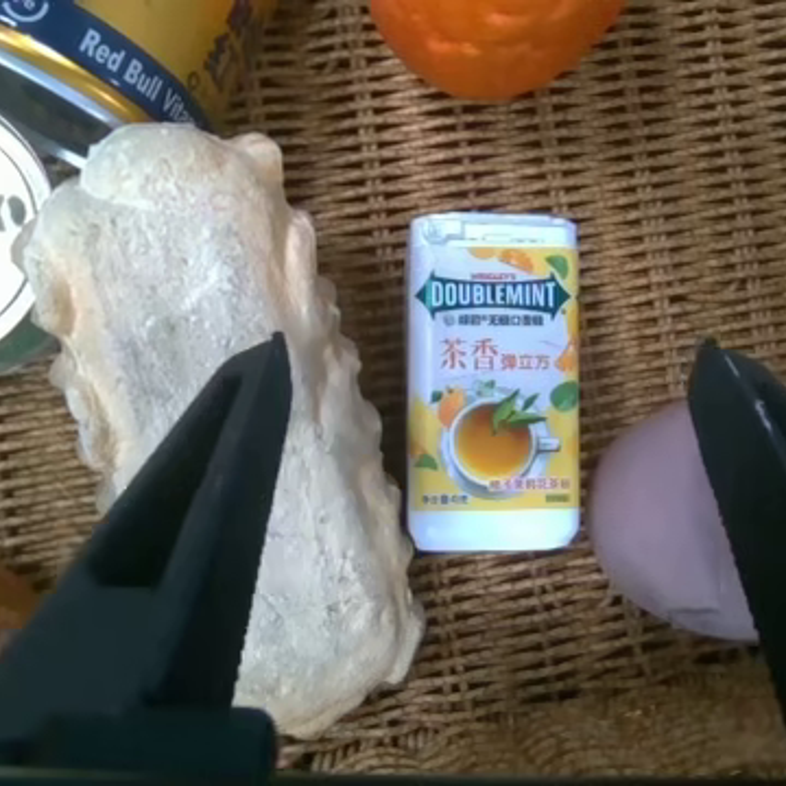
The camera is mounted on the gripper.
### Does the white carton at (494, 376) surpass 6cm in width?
no

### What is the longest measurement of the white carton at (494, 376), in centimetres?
7.9cm

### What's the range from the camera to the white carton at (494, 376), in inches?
6.5in

